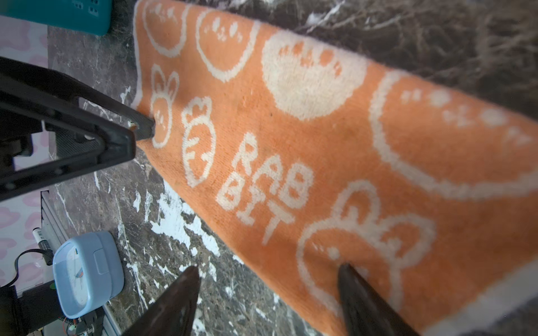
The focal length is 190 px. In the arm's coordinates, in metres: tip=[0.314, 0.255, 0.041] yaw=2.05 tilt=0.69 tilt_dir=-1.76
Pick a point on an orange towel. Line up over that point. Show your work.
Orange towel: at (333, 161)
Where the gripper would land: (283, 258)
Gap right in the image ~ 0.027 m
Gap up in the image ~ 0.054 m
Image right, in the arm's axes = (cos(yaw), sin(yaw)) = (cos(2.05), sin(2.05)) = (-0.461, 0.887)
Image up, in the arm's axes = (-sin(yaw), cos(yaw)) = (-0.887, -0.461)
Move = gap right * image right + gap up * image up = 0.027 * (-0.461, 0.887) + 0.054 * (-0.887, -0.461) = (-0.060, -0.001) m
Target = tip + move = (0.314, 0.255) + (-0.060, -0.001) = (0.254, 0.254) m
Length of the move = sqrt((-0.060)**2 + (-0.001)**2) = 0.060 m
Already lined up (within 0.02 m)? 0.060 >= 0.02, so no
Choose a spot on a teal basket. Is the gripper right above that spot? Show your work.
Teal basket: at (85, 15)
Where the gripper would land: (283, 258)
Gap right in the image ~ -0.232 m
Gap up in the image ~ 0.198 m
Image right, in the arm's axes = (cos(yaw), sin(yaw)) = (cos(2.05), sin(2.05)) = (-0.461, 0.887)
Image up, in the arm's axes = (-sin(yaw), cos(yaw)) = (-0.887, -0.461)
Move = gap right * image right + gap up * image up = -0.232 * (-0.461, 0.887) + 0.198 * (-0.887, -0.461) = (-0.069, -0.297) m
Target = tip + move = (0.314, 0.255) + (-0.069, -0.297) = (0.245, -0.042) m
Length of the move = sqrt((-0.069)**2 + (-0.297)**2) = 0.305 m
Lined up (within 0.02 m)? 0.305 >= 0.02, so no
